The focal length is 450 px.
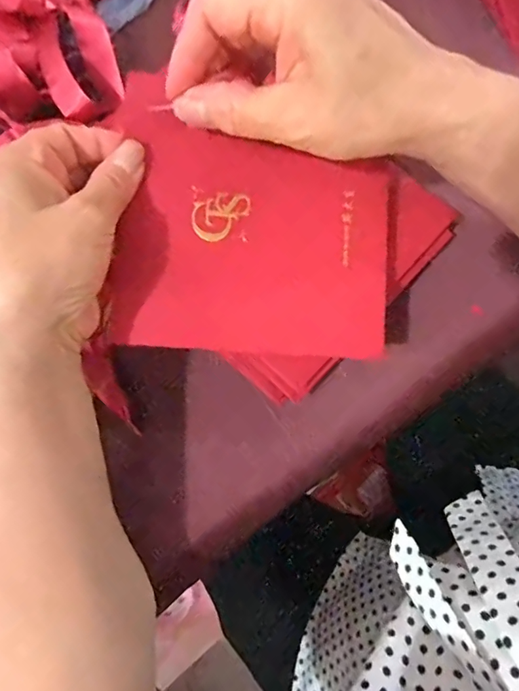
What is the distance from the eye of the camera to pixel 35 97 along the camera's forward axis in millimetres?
290

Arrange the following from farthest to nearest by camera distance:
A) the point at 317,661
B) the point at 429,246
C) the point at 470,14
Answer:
the point at 317,661, the point at 470,14, the point at 429,246

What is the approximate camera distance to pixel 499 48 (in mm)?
326

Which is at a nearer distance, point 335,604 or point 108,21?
point 108,21

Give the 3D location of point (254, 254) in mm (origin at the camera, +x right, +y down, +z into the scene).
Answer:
(-3, -47, 234)

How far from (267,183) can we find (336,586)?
341 mm

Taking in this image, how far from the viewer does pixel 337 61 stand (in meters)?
0.170

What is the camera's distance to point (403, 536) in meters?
0.246

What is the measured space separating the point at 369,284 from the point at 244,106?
10.3 cm

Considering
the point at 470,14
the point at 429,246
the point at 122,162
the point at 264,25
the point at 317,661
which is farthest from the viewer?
the point at 317,661

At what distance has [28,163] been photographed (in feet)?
0.633

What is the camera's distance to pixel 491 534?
0.233 m

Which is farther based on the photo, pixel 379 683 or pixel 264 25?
pixel 379 683

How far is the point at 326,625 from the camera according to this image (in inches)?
14.77

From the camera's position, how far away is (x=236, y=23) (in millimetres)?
175

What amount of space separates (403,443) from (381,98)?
0.364 meters

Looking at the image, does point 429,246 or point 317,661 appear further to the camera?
point 317,661

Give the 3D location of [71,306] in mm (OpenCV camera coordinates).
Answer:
(-77, -16, 187)

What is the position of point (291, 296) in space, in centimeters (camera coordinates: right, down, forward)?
(1.6, -2.5, 23.0)

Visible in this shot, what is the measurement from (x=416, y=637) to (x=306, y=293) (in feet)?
0.580

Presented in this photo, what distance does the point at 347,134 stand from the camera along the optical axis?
186 mm

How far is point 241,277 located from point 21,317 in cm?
10.3

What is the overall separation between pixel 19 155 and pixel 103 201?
0.123 feet
